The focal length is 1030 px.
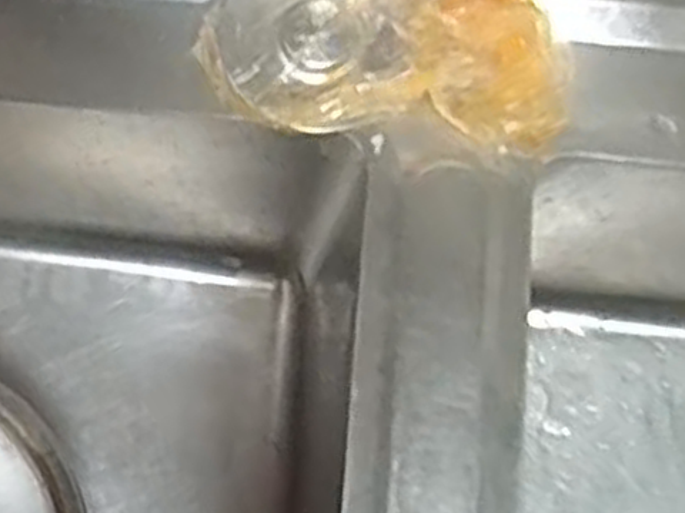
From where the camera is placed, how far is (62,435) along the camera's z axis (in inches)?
25.36

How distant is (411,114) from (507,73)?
0.044m

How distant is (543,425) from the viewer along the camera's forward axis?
2.271 feet

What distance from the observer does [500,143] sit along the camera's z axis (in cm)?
47.0

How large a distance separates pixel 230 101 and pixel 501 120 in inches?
4.69

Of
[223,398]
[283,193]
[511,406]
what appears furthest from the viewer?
[223,398]

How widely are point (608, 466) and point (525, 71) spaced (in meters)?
0.323

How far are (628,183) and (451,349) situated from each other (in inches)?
5.02

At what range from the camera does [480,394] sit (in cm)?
43.9

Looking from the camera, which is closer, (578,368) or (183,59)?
(183,59)

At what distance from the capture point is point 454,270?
45.2 centimetres

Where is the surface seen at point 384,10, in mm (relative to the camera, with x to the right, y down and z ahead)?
(16, -106, 459)

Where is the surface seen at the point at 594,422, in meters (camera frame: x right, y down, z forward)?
(0.157, 0.107, 0.696)

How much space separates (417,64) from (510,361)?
13.1 centimetres

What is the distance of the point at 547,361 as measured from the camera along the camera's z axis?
2.284ft

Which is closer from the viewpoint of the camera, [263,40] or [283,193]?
[263,40]

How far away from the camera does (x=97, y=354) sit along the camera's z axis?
0.656m

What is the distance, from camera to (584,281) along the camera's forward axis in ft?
2.170

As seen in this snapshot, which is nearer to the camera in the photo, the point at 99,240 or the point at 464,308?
the point at 464,308

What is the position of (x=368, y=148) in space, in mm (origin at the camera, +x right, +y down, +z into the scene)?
(10, -47, 456)

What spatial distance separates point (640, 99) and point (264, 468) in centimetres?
31.3

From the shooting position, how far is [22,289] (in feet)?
2.151

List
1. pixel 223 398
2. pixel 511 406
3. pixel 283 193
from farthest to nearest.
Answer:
pixel 223 398
pixel 283 193
pixel 511 406
